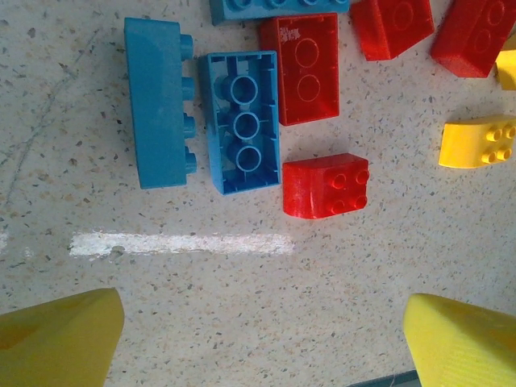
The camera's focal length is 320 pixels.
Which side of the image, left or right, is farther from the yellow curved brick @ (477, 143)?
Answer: left
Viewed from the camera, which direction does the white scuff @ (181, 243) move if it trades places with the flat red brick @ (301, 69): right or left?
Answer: right
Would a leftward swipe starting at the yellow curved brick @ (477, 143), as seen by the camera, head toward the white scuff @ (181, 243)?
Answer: yes
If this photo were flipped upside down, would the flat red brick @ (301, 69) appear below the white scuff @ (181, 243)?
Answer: yes
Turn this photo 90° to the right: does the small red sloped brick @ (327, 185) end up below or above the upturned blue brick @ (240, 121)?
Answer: below
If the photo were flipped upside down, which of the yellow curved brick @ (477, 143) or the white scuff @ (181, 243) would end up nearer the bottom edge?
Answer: the yellow curved brick
